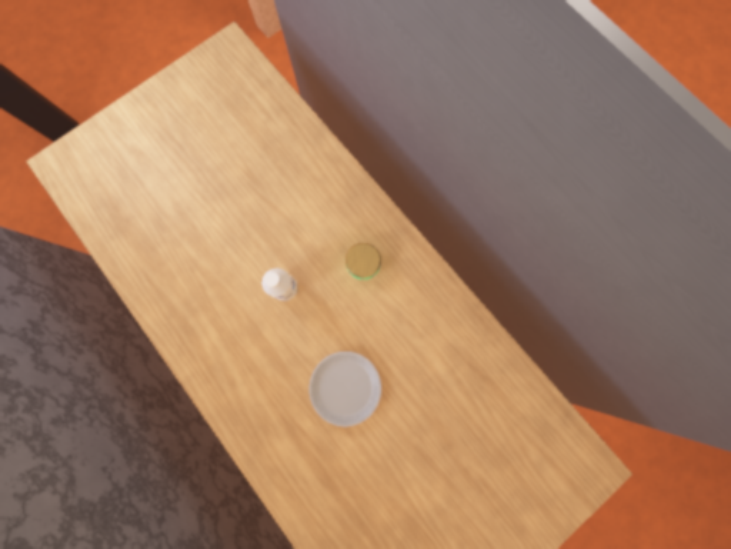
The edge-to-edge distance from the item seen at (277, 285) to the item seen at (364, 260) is 0.124 meters.
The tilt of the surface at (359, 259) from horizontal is 0 degrees.
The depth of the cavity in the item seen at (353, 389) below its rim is 0.012 meters.
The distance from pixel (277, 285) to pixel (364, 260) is 0.210 meters.
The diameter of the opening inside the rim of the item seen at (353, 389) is 0.154 meters.
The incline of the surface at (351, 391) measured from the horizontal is 0 degrees.
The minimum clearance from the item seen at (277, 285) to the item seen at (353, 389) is 0.161 meters.
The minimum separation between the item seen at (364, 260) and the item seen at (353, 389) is 0.171 meters.
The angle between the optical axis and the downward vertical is 11 degrees.
